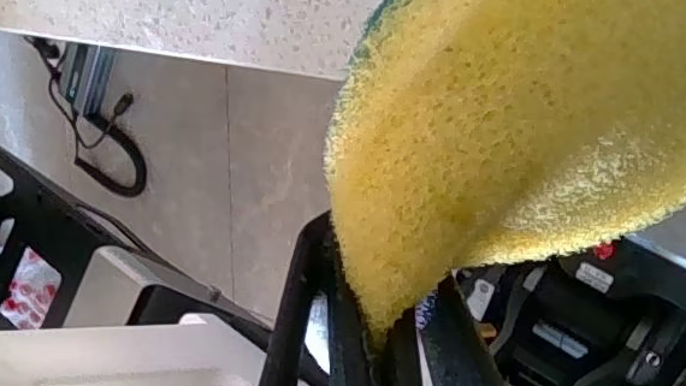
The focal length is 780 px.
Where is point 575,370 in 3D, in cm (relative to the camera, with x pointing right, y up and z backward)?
(28.8, -22.2, -96.9)

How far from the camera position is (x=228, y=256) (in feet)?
5.541

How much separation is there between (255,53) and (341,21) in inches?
2.14

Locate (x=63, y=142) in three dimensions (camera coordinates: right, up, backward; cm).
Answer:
(-71.7, 12.9, -196.3)

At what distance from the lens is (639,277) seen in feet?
3.039

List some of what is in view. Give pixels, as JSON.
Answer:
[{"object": "yellow sponge", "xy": [577, 64]}]

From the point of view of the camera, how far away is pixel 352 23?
0.346 meters

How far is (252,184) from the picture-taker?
5.242ft

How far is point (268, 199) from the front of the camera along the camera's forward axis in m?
1.578

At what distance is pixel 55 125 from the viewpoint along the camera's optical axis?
1.961 metres

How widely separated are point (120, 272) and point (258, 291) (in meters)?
1.158

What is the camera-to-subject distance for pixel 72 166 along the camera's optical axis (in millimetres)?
1955

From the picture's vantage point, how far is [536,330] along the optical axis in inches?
40.19

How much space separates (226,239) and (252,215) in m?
0.103
